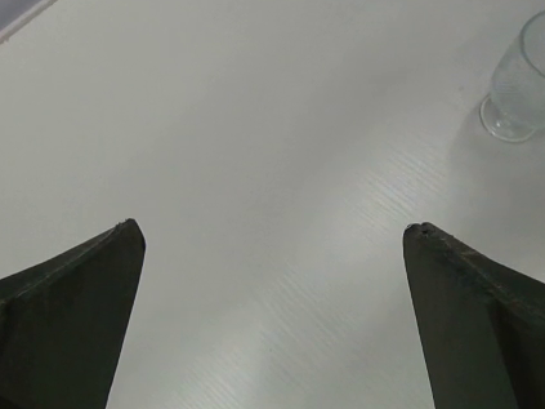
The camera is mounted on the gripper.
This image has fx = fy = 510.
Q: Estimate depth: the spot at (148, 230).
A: Approximately 44.9 cm.
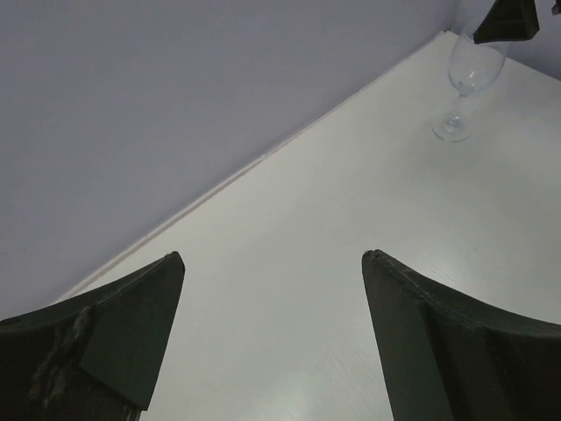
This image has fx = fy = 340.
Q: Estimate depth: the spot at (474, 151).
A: Approximately 61.7 cm.
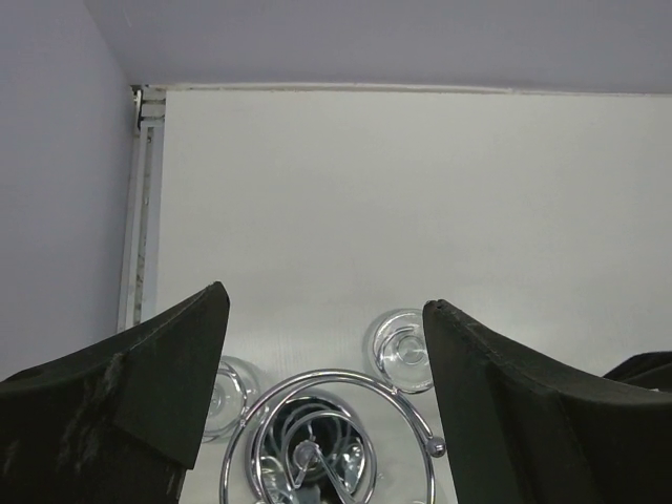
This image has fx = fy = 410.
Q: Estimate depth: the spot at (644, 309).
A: Approximately 60.0 cm.
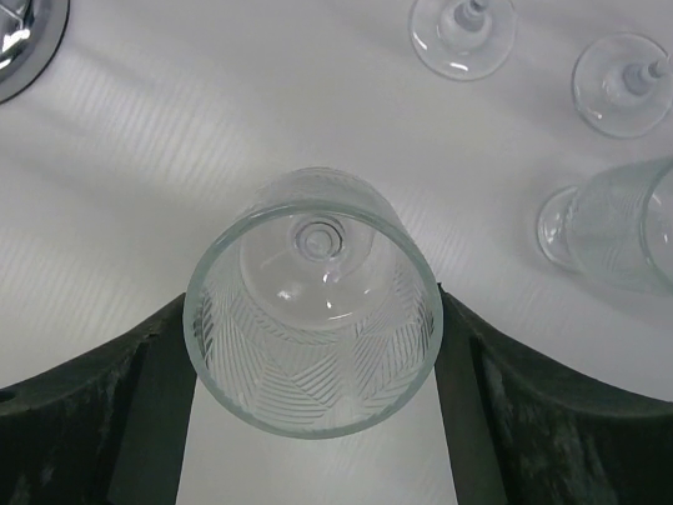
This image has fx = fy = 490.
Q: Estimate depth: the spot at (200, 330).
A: Approximately 13.5 cm.
